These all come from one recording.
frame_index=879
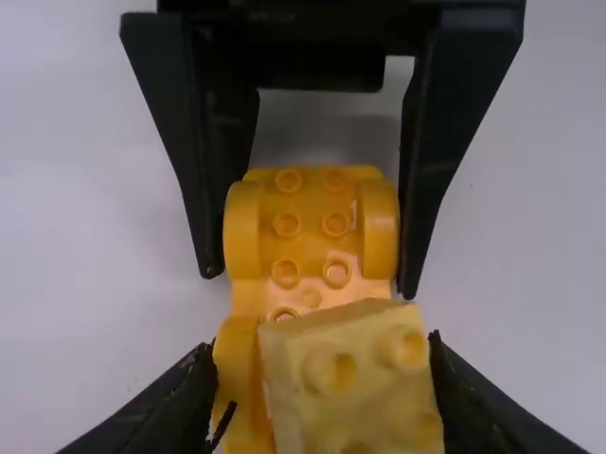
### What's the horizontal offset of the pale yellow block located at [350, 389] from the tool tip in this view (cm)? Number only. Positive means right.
0.8

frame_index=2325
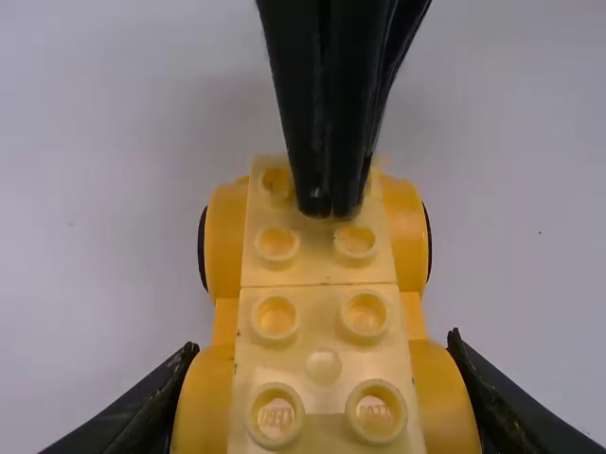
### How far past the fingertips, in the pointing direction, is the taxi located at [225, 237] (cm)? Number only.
1.1

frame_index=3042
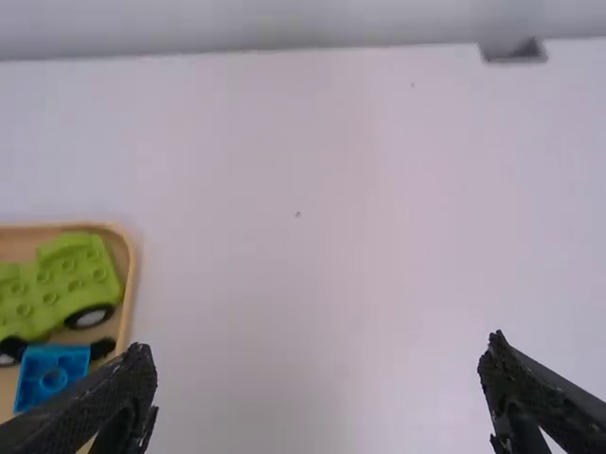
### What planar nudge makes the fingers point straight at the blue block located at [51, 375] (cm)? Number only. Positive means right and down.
-15.3, 9.9

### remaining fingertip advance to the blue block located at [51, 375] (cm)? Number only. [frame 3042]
8.6

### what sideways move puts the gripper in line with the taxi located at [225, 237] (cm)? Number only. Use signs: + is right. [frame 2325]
-2.1

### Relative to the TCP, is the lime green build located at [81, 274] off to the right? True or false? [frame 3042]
false

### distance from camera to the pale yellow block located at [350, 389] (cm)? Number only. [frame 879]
7.7

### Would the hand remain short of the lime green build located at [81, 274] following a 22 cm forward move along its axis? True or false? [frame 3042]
false

